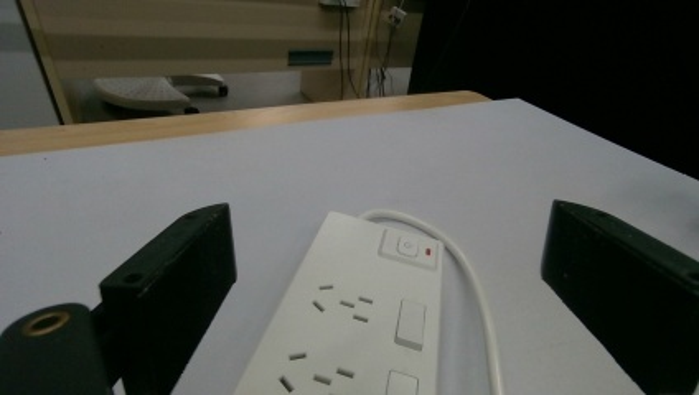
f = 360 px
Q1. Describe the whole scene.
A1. A white power strip with a white cord lies on a pale tabletop, between the two black jaws of a gripper. The power strip has sockets, switches and a small red light or mark near its far end. Behind the table are a wooden panel, some hanging cables and part of what looks like a chair base, with a dark area at the right.

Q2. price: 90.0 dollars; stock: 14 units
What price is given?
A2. 90.0 dollars

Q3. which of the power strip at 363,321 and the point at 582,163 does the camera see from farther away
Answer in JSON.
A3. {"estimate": "point at 582,163"}

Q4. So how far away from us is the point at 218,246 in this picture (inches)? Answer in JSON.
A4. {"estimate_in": 3}

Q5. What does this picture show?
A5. It shows a white power strip on a light-coloured table, seen between the black jaws of a gripper.

